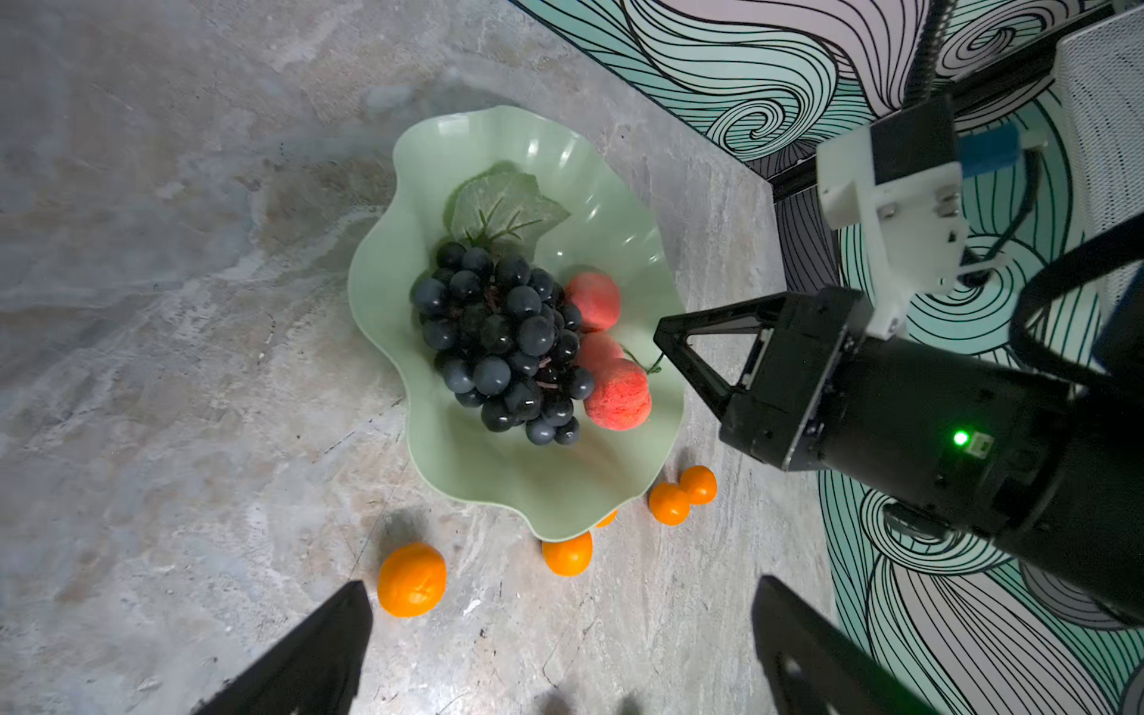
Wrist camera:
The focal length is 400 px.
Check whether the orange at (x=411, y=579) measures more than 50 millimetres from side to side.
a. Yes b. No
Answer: b
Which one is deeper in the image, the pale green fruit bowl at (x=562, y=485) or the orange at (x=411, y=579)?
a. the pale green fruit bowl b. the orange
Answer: a
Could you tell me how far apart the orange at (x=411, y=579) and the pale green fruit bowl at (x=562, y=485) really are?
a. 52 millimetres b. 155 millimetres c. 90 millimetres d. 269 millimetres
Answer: c
